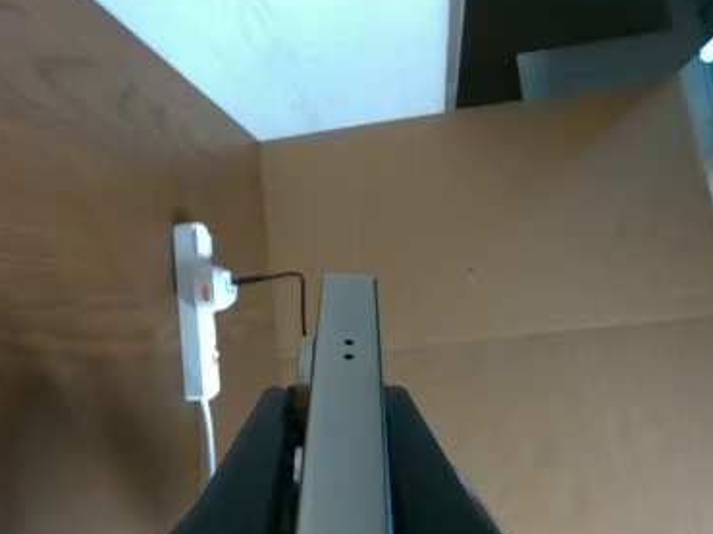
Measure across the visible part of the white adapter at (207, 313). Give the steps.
Actual size ≈ 20.7 cm
Edges: (200, 223), (215, 396)
Apparent size = √((215 - 200)² + (396 - 223)²) = 174 px
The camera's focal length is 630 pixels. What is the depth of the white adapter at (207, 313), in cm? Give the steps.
Distance from the camera = focal length × actual size / apparent size = 630 × 20.7 / 174 = 74.9 cm
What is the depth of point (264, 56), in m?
0.83
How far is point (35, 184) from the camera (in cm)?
49.2
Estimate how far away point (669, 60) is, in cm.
107.7
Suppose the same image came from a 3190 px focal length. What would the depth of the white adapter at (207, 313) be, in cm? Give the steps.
Distance from the camera = focal length × actual size / apparent size = 3190 × 20.7 / 174 = 379.5 cm
